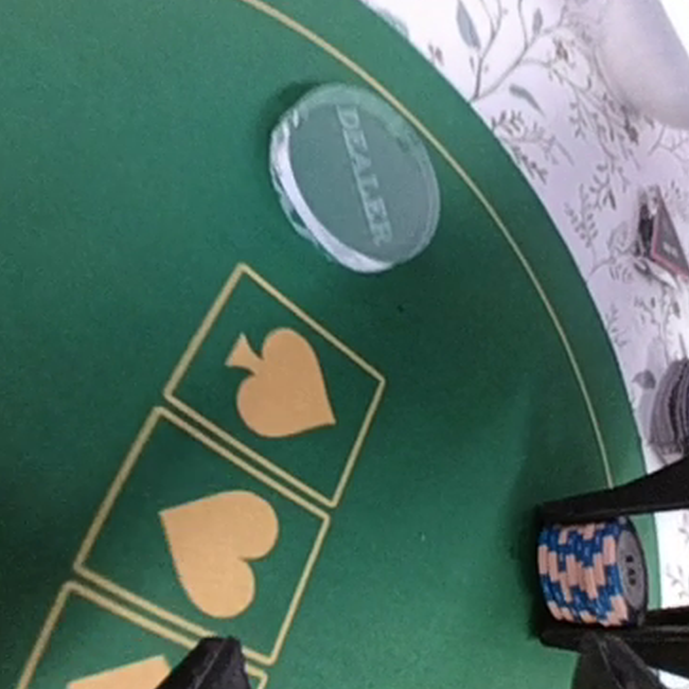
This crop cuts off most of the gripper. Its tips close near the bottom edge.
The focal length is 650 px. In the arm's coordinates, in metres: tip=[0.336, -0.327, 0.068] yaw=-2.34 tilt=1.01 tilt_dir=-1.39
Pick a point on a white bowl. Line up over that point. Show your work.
White bowl: pixel (665, 61)
Spot straight below the gripper: (225, 624)
Error right in the image ≈ 0.207 m
Error up in the image ≈ 0.269 m
Image right, in the arm's axes = (cos(yaw), sin(yaw)) = (cos(-2.34), sin(-2.34)) = (-0.696, -0.718)
Image up, in the arm's axes = (-sin(yaw), cos(yaw)) = (0.718, -0.696)
Move = error right · image right + error up · image up = 0.207 · (-0.696, -0.718) + 0.269 · (0.718, -0.696) = (0.049, -0.336) m
Target = tip + move = (0.336, -0.327) + (0.049, -0.336) = (0.385, -0.663) m
Distance to move = √(0.049² + (-0.336)²) = 0.340 m
Lined up already (within 0.02 m)? 0.340 ≥ 0.02, so no
